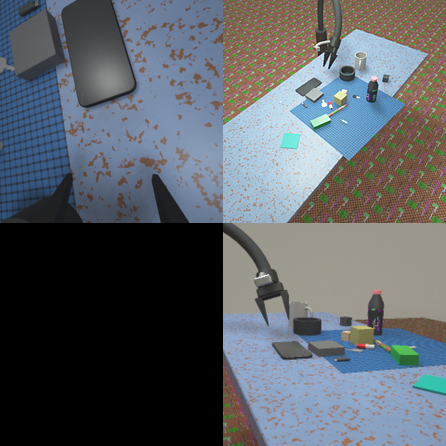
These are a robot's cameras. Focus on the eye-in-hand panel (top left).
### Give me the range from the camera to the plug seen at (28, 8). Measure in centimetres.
23.7

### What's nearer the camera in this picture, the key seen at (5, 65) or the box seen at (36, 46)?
box

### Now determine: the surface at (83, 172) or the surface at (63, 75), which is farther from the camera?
surface at (63, 75)

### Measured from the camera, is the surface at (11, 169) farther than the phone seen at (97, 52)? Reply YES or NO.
YES

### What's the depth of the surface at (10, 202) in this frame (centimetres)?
20.4

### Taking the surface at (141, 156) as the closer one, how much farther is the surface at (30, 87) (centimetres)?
6.6

